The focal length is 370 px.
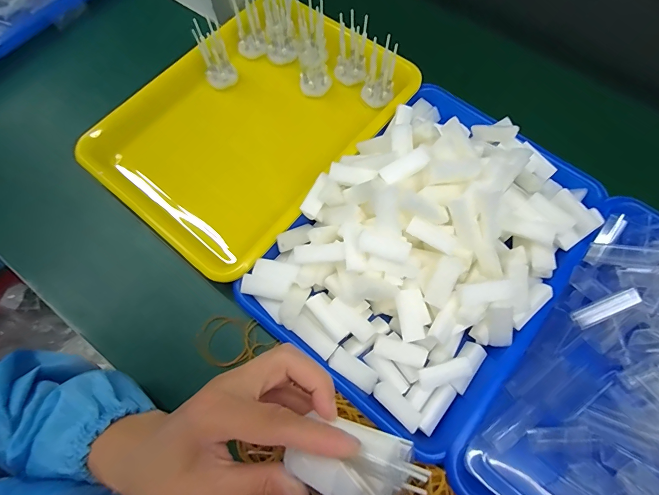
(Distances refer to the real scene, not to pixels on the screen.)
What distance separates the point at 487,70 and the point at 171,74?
1.474m

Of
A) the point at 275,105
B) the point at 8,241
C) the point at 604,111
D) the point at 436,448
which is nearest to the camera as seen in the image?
the point at 436,448

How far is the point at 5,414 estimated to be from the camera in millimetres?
280

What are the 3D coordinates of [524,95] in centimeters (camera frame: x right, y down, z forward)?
(84.4, -65.7, 160.1)

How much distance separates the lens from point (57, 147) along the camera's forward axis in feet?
1.970

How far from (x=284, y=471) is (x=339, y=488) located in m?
0.039

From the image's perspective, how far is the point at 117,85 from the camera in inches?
23.10

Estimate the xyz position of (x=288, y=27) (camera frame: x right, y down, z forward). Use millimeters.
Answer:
(-51, -276, 465)

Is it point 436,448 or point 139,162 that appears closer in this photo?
point 436,448

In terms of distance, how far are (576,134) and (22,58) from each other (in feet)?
6.009

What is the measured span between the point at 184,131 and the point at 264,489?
42.1 cm

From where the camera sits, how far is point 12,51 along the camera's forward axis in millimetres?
509

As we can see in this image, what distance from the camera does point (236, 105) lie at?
1.615 feet

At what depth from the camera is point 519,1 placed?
1.285 meters

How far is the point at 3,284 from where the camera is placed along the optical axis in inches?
39.26

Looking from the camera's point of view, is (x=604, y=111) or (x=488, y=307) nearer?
(x=488, y=307)

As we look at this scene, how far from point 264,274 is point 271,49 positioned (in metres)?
0.298

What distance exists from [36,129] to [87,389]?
49.5 centimetres

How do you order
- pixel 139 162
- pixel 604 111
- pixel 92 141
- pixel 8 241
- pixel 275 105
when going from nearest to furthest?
pixel 92 141
pixel 139 162
pixel 275 105
pixel 8 241
pixel 604 111

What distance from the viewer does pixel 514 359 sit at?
0.324 m

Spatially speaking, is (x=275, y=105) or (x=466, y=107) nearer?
(x=466, y=107)

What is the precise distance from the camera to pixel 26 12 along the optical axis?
0.509 meters

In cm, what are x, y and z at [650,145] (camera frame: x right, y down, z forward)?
(128.9, -41.0, 148.7)
